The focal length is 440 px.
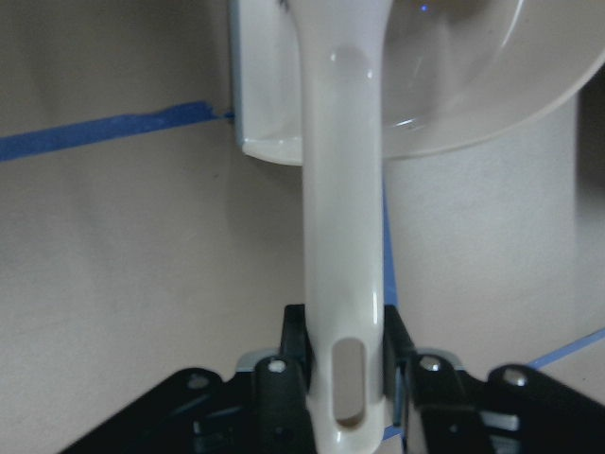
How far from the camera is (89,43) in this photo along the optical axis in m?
0.190

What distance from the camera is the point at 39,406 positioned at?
0.728 ft

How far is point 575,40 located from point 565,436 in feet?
0.584

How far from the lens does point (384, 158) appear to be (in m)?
0.218

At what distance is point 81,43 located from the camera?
189 mm

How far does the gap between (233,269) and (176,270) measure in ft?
0.099

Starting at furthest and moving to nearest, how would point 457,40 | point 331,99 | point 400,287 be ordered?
point 400,287, point 457,40, point 331,99

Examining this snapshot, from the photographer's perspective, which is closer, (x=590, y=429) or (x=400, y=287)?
(x=590, y=429)

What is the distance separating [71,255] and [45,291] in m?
0.021

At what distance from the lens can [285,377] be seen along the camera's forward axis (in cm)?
10.5

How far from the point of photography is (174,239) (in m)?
0.225

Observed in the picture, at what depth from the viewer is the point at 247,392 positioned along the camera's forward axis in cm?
10.8

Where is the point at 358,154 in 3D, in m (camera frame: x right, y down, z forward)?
(0.014, -0.021, 0.131)

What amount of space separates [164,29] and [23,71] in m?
0.062

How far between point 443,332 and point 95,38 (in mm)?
267

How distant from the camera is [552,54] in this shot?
207mm

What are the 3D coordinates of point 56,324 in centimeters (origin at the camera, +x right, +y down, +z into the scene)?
(-12.4, 4.8, 21.5)

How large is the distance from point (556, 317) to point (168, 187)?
11.95 inches

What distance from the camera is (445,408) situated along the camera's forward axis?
90 millimetres

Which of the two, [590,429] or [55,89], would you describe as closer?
[590,429]

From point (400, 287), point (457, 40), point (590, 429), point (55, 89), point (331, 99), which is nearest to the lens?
point (590, 429)

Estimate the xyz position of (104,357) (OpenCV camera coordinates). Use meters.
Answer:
(-0.106, 0.068, 0.228)

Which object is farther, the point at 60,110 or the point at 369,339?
the point at 60,110
